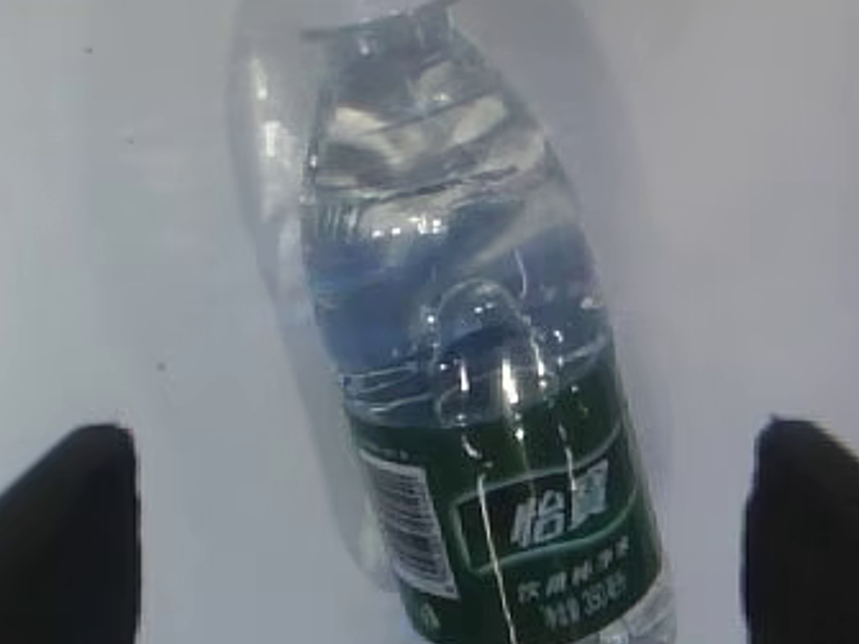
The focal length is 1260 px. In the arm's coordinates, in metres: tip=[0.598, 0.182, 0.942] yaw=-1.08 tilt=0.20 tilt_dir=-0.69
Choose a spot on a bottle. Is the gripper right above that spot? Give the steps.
Bottle: at (460, 457)
Going straight down, the gripper lands at: (313, 145)
Offset right in the picture: about 0.025 m
Offset up in the picture: about -0.057 m
Picture right, in the arm's axes = (cos(yaw), sin(yaw)) = (cos(-1.08), sin(-1.08)) = (0.471, -0.882)
Picture up, in the arm's axes = (-sin(yaw), cos(yaw)) = (0.882, 0.471)
Move = offset right * picture right + offset up * picture up = 0.025 * (0.471, -0.882) + (-0.057) * (0.882, 0.471) = (-0.038, -0.049) m
New position = tip + move = (0.598, 0.182) + (-0.038, -0.049) = (0.560, 0.133) m
Distance to move = sqrt((-0.038)^2 + (-0.049)^2) = 0.062 m
Lined up (within 0.02 m)? 0.062 >= 0.02, so no
